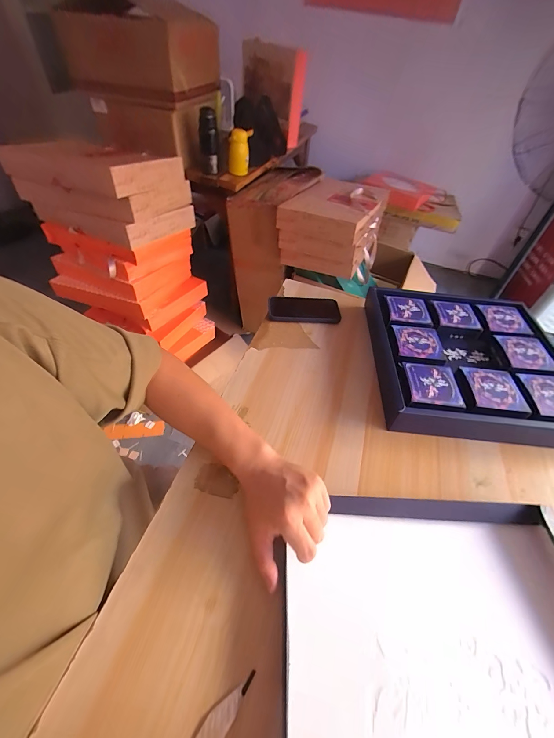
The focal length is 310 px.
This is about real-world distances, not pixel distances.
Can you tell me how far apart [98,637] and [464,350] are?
0.712m

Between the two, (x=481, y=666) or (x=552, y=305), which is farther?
(x=552, y=305)

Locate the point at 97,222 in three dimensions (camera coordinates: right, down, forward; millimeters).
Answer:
(-588, -482, 1010)

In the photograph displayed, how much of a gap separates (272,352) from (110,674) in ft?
1.575

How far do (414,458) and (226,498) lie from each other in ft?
0.975

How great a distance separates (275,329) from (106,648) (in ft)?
1.759

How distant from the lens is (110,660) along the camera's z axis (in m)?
0.297

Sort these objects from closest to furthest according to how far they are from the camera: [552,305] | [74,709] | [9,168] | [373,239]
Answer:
[74,709] → [9,168] → [373,239] → [552,305]

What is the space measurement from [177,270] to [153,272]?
0.148 m

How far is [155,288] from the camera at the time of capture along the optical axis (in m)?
1.182

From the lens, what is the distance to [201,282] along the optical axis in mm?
1403

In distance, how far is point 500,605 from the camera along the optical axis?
35.3 centimetres

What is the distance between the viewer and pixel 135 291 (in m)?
1.129

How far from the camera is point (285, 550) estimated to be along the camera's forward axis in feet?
1.159

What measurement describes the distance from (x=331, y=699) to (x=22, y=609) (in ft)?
0.932

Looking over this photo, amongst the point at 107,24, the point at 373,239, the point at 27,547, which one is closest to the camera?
the point at 27,547

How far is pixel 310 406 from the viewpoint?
53.8 centimetres

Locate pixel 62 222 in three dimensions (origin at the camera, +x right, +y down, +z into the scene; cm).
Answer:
(-75.1, -51.1, 107.8)

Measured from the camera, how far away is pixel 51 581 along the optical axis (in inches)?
10.09

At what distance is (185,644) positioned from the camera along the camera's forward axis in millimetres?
311

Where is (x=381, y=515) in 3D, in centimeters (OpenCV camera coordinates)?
(13.8, 19.3, 40.7)

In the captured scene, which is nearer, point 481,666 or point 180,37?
point 481,666

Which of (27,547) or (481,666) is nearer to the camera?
(27,547)
